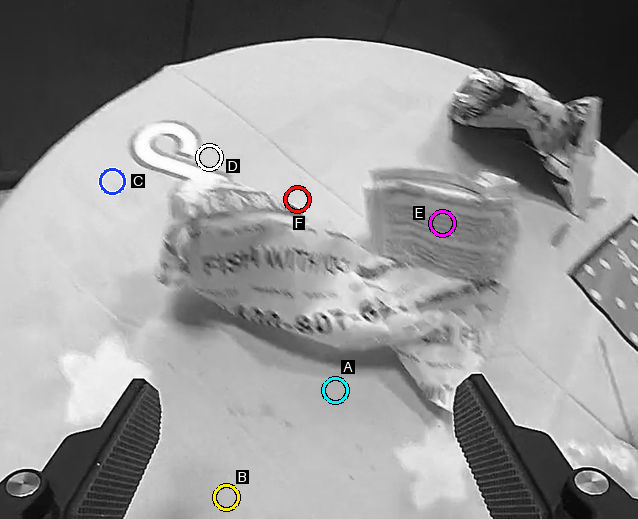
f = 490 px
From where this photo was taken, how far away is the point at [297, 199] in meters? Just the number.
0.239
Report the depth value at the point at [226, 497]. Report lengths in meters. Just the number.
0.156
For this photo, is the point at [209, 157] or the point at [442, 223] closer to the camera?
point at [442, 223]
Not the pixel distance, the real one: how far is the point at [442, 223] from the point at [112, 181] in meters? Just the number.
0.150
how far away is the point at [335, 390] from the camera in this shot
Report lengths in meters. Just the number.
0.191
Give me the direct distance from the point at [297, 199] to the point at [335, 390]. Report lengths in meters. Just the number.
0.097
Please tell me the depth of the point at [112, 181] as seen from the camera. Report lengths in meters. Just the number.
0.212
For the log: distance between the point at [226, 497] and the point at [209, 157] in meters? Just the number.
0.158
